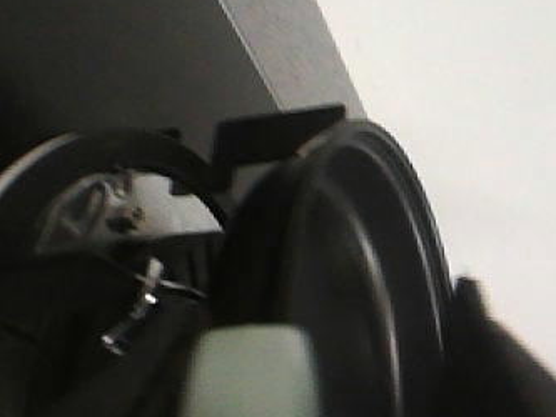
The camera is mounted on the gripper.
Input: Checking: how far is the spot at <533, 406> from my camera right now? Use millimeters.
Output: Roughly 86 mm
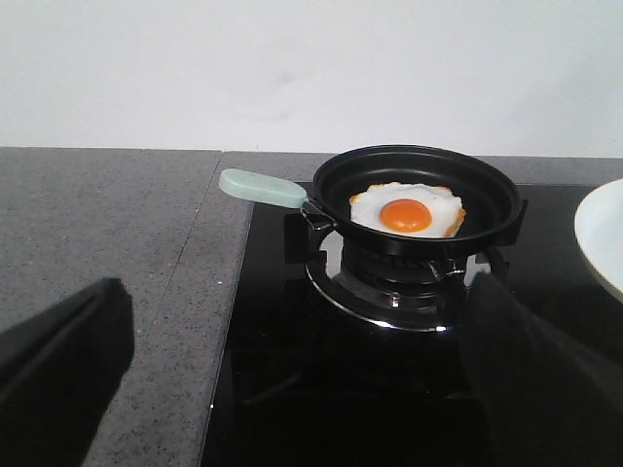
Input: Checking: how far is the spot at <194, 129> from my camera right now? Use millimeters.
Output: Roughly 666 mm
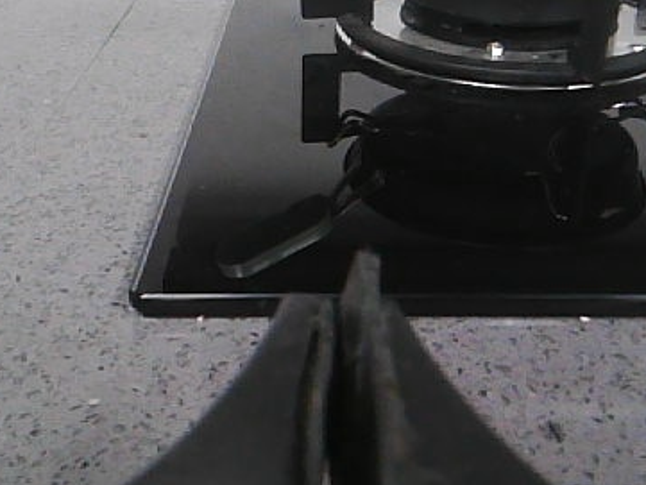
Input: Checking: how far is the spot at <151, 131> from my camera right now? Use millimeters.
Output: Roughly 356 mm
